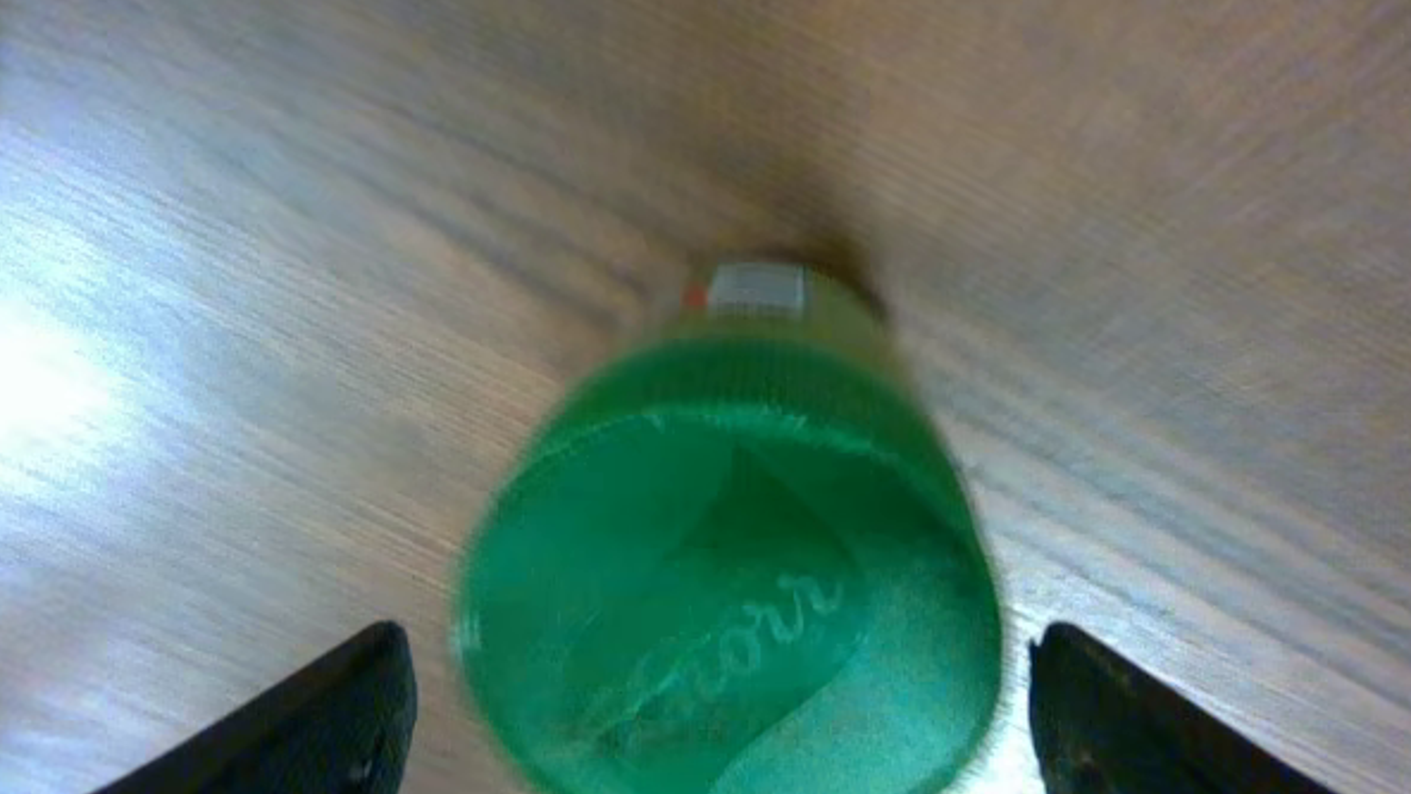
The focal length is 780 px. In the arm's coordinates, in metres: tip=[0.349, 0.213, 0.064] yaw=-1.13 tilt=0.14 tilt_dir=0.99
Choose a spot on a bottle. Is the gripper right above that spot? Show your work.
Bottle: at (730, 635)
Spot straight below the gripper: (709, 668)
Gap right in the image ≈ 0.003 m
Gap up in the image ≈ 0.011 m
Image right, in the arm's axes = (cos(yaw), sin(yaw)) = (cos(-1.13), sin(-1.13)) = (0.427, -0.904)
Image up, in the arm's axes = (-sin(yaw), cos(yaw)) = (0.904, 0.427)
Move = gap right · image right + gap up · image up = 0.003 · (0.427, -0.904) + 0.011 · (0.904, 0.427) = (0.011, 0.002) m
New position = tip + move = (0.349, 0.213) + (0.011, 0.002) = (0.360, 0.215) m
Distance to move = √(0.011² + 0.002²) = 0.011 m
Lined up (within 0.02 m)? 0.011 < 0.02, so yes
